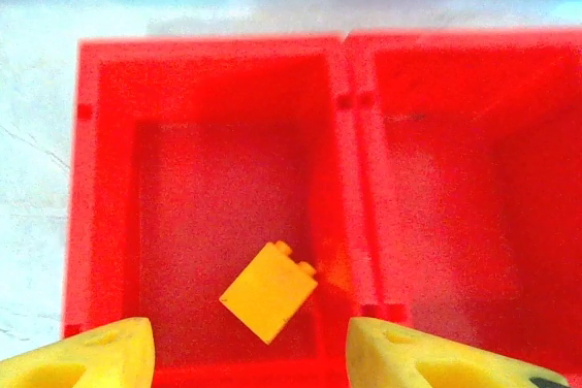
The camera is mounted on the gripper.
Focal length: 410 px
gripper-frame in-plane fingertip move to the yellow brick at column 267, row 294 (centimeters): right: 1.0 and down: 6.1
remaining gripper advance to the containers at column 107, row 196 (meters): 0.092
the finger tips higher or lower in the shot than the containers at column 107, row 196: lower
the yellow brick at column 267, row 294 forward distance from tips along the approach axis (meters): 0.086
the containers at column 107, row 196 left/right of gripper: left
